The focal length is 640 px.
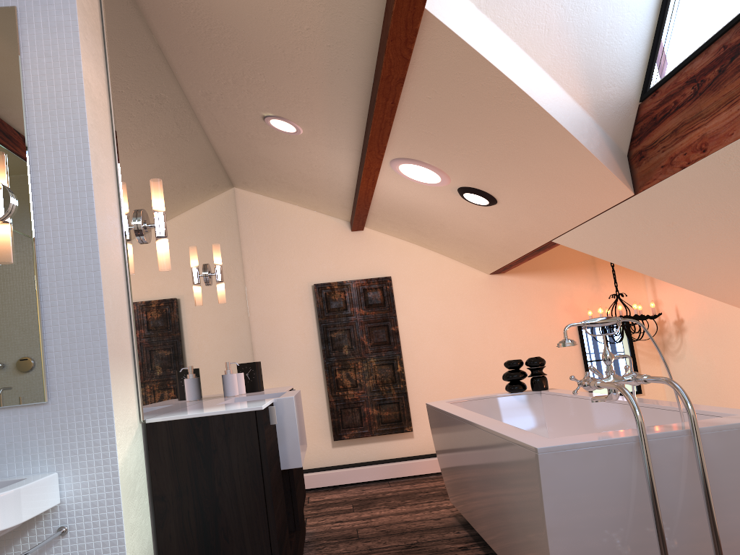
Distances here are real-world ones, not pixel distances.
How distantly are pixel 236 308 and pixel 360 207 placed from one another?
3.74 ft

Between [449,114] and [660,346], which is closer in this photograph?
[449,114]

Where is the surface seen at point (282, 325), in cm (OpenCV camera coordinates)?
(-72, 18, 526)

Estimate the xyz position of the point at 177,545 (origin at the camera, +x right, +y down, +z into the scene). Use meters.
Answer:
(-0.60, 0.75, 1.99)

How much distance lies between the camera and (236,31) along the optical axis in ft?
8.76

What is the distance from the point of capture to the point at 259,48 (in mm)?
2764

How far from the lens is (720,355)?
459 centimetres

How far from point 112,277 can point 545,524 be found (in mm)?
1474

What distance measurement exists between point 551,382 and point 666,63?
10.6ft

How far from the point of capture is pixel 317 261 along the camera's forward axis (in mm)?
5346

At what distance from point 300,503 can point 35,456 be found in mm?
1758

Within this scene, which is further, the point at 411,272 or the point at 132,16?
the point at 411,272

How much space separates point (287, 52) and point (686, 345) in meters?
3.89

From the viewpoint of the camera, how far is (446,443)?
133 inches

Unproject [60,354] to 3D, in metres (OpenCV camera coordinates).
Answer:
(-0.86, 0.14, 1.77)

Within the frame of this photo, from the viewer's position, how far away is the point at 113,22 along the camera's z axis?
2.26 metres

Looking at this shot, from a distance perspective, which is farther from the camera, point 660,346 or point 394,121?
point 660,346

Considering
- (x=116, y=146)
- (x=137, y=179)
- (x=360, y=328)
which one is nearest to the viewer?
(x=116, y=146)

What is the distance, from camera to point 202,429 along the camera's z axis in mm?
2018

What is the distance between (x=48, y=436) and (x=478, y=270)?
13.6ft

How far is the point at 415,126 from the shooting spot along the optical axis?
304cm

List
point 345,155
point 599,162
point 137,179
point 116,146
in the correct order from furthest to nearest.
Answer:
point 345,155
point 599,162
point 137,179
point 116,146

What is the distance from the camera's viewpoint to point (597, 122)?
274 cm
